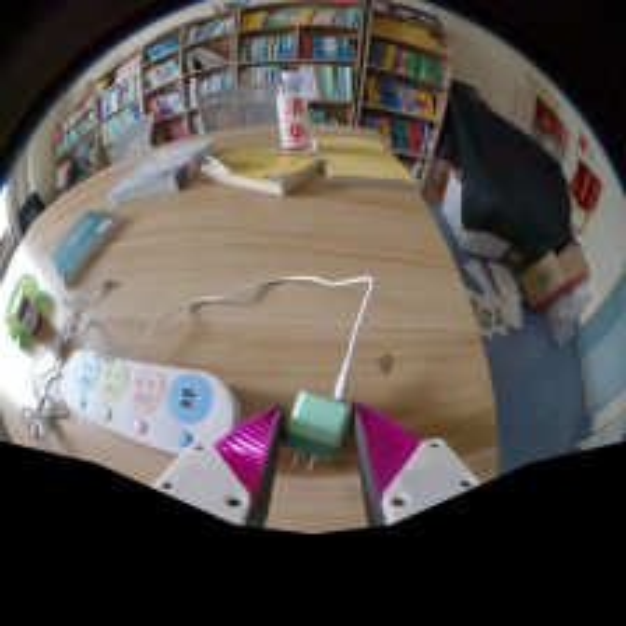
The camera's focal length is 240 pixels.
Operator: So how far away from us is the spot at pixel (x=375, y=250) in this picture?
Robot: From the viewpoint of this photo, the spot at pixel (x=375, y=250) is 30.1 centimeters away.
Operator: So how far away from us is the spot at pixel (x=375, y=286) in this picture?
Robot: From the viewpoint of this photo, the spot at pixel (x=375, y=286) is 26.8 centimeters away.
Operator: So how far away from us is the spot at pixel (x=373, y=138) in this picture?
Robot: From the viewpoint of this photo, the spot at pixel (x=373, y=138) is 56.7 centimeters away.
Operator: So how far away from us is the spot at pixel (x=468, y=442) in this picture?
Robot: From the viewpoint of this photo, the spot at pixel (x=468, y=442) is 17.3 centimeters away.
Operator: So how far away from us is the spot at pixel (x=297, y=124) in this picture?
Robot: From the viewpoint of this photo, the spot at pixel (x=297, y=124) is 37.0 centimeters away.
Operator: So how far away from us is the spot at pixel (x=336, y=470) in this picture?
Robot: From the viewpoint of this photo, the spot at pixel (x=336, y=470) is 16.6 centimeters away.
Operator: Distance of the spot at pixel (x=216, y=286) from the lens?
Robot: The estimated depth of the spot at pixel (x=216, y=286) from the camera is 26.1 centimeters.
Operator: Estimate the distance that separates the spot at pixel (x=336, y=470) and the spot at pixel (x=375, y=250).
Robot: The spot at pixel (x=336, y=470) and the spot at pixel (x=375, y=250) sit about 25.5 centimeters from each other.
